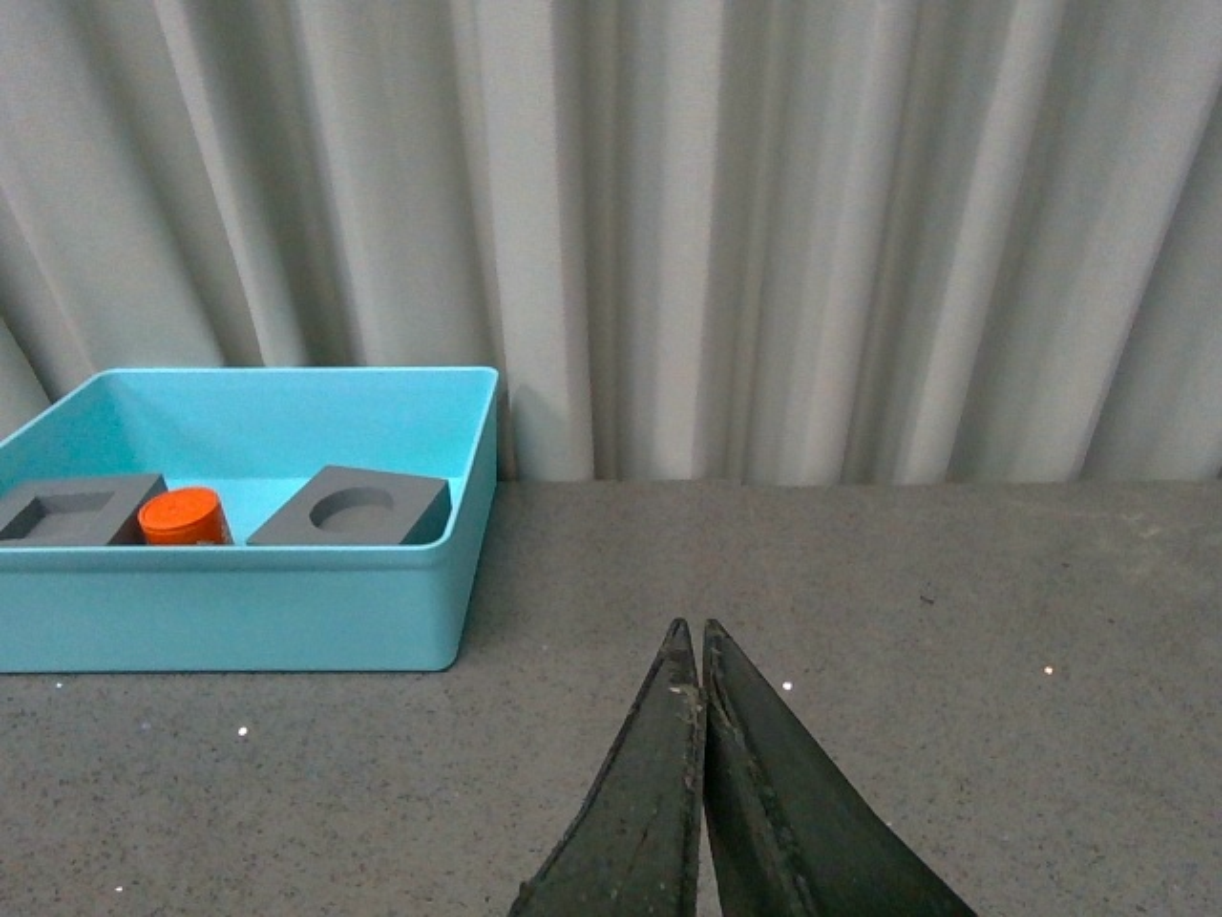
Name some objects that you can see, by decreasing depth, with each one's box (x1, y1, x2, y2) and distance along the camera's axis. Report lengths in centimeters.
gray curtain: [0, 0, 1222, 483], 59.1 cm
dark gray block: [0, 474, 166, 548], 49.1 cm
dark gray block: [246, 466, 451, 546], 49.1 cm
orange cylinder: [137, 487, 233, 544], 46.3 cm
light blue plastic bin: [0, 367, 496, 672], 41.6 cm

